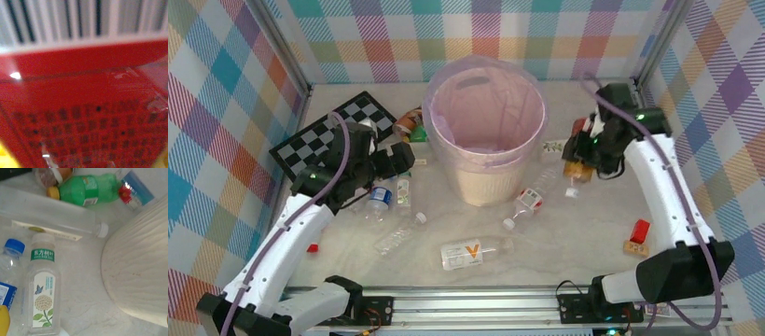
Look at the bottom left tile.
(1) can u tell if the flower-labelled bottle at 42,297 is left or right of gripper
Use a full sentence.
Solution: Relative to my fingers, the flower-labelled bottle at 42,297 is on my left.
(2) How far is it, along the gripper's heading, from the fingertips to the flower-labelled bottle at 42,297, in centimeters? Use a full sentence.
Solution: The axial distance from the jaws to the flower-labelled bottle at 42,297 is 11.5 cm.
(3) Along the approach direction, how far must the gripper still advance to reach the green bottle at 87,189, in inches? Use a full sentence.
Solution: The green bottle at 87,189 lies ahead of the gripper tips, along the gripper axis, by 10.4 in.
